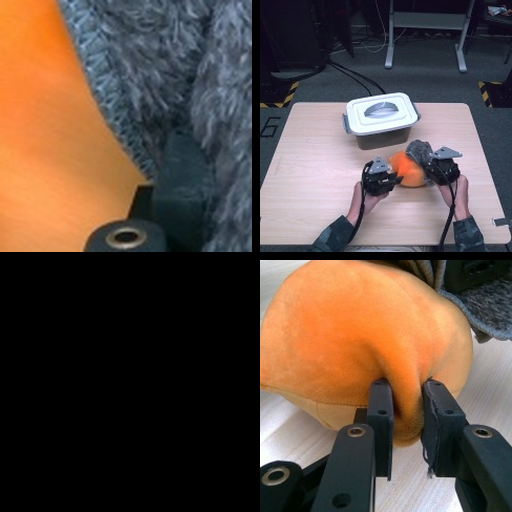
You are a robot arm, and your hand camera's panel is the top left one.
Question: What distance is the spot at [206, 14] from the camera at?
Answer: 100 millimetres

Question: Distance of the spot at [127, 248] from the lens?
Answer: 71 millimetres

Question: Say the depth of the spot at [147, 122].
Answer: 102 millimetres

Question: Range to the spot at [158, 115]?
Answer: 103 millimetres

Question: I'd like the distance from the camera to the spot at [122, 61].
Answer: 100 millimetres

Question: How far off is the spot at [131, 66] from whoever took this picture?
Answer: 100 millimetres

